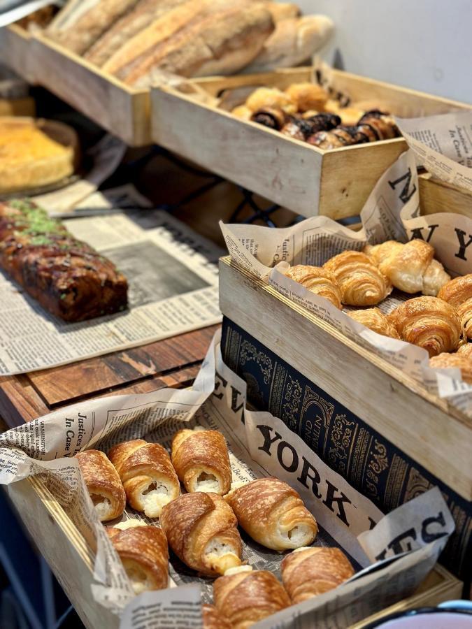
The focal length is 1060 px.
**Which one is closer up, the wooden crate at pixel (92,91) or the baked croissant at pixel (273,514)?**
the baked croissant

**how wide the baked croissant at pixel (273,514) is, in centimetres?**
approx. 7.0 cm

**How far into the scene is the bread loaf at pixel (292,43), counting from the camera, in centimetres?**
approx. 170.3 cm

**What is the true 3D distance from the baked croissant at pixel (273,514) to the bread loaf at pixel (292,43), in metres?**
approx. 0.852 m

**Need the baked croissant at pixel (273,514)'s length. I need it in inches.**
approx. 4.0 in

